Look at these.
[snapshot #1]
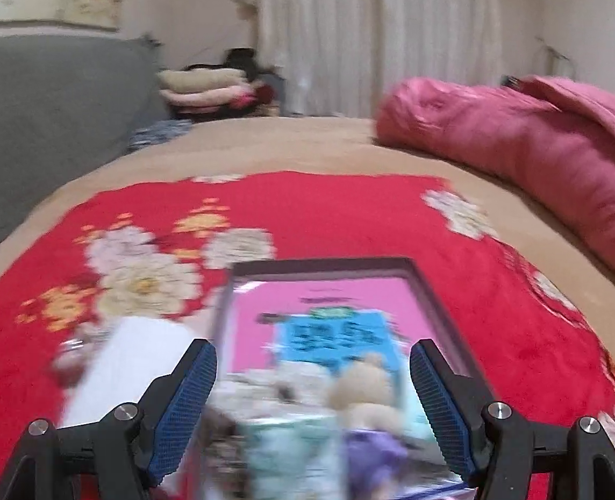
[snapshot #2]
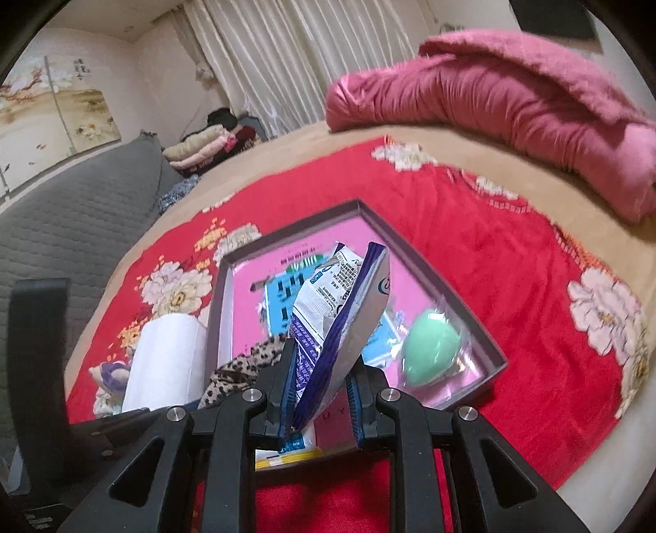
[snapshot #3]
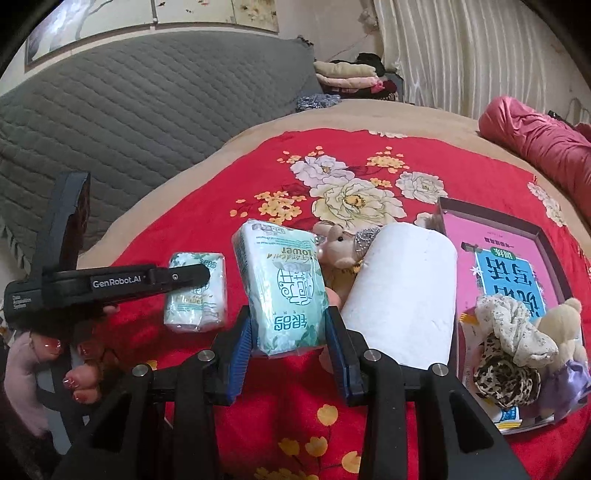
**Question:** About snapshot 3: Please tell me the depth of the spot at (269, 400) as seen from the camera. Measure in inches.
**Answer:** about 6.1 in

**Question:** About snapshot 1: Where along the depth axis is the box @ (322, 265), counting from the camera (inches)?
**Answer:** about 16.0 in

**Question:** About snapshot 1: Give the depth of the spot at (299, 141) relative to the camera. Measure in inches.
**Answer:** about 45.6 in

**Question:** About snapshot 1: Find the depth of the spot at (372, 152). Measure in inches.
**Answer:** about 40.4 in

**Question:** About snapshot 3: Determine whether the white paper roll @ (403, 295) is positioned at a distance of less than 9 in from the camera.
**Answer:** yep

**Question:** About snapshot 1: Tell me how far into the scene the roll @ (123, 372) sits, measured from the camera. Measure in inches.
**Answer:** about 7.6 in

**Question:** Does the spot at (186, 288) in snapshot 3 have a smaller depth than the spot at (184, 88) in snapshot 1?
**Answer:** yep

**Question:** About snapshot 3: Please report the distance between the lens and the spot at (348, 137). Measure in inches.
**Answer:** about 23.1 in

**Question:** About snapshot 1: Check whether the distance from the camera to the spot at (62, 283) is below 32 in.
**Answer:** yep

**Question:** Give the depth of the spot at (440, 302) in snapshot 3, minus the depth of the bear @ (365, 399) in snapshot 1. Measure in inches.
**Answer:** -2.6 in

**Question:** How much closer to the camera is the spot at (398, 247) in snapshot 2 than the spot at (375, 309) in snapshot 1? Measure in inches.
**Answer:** 3.3 in

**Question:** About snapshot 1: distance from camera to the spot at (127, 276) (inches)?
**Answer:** about 17.2 in

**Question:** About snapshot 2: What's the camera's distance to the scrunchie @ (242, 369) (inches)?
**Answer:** about 6.8 in

